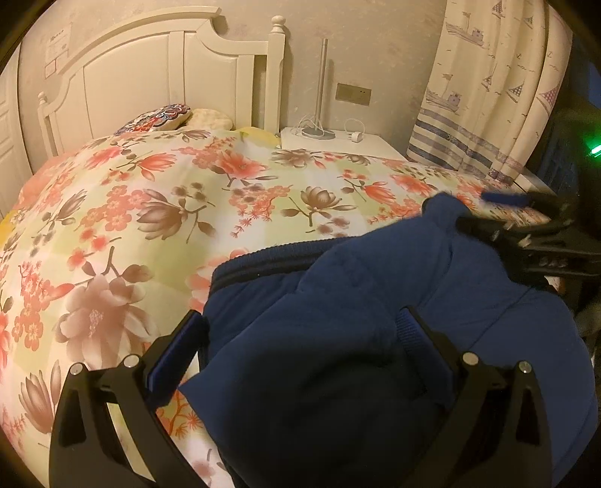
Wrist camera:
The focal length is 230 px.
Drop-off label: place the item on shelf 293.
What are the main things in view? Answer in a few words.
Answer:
Bed, headboard, pillows, nightstand, curtain, dark blue padded garment, gripper.
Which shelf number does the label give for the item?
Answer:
The label says shelf 293.
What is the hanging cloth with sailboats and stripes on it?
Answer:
It is a curtain.
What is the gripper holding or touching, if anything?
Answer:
The gripper is touching a dark blue padded garment.
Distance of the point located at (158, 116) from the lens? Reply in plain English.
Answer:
Close to 24 in.
